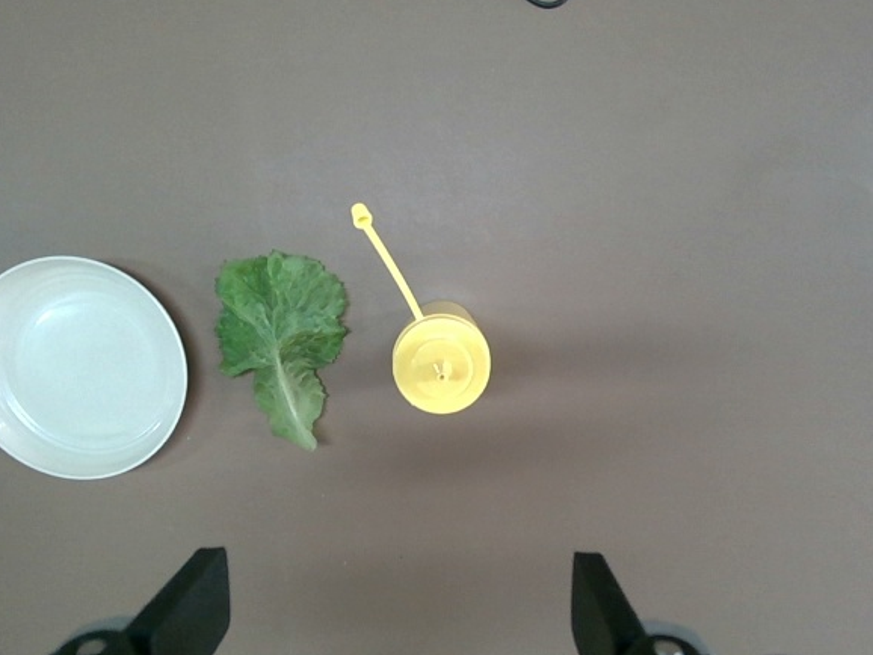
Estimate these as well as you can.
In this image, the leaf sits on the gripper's left.
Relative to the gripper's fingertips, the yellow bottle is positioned 12 millimeters right, 36 millimeters up and 201 millimeters forward.
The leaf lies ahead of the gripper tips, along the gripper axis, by 355 millimeters.
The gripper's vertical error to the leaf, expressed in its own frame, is 40 millimeters up.
